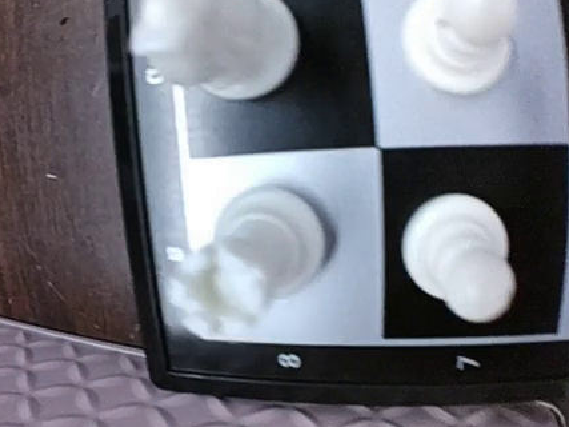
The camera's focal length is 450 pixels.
[request] What is the direct line distance between pixel column 43, row 390 and pixel column 139, row 87, in millimetres?
[reply] 66 millimeters
[request] how far between pixel column 35, row 356 and pixel column 372, row 383
Give it in millimetres.
[reply] 80 millimeters
[request] Work out whether pixel column 35, row 356 or pixel column 139, row 87 is the more distant one.
[reply] pixel column 35, row 356
[request] Where along the depth axis is pixel column 188, row 103, counting from the camera, in millimetres?
[reply] 73 millimeters
[request] What's the depth of pixel column 507, row 212 in this frame, in millimetres?
[reply] 66 millimeters
[request] Would you say pixel column 388, row 412 sits under 180 millimeters away from the camera? Return a boolean.
[reply] true
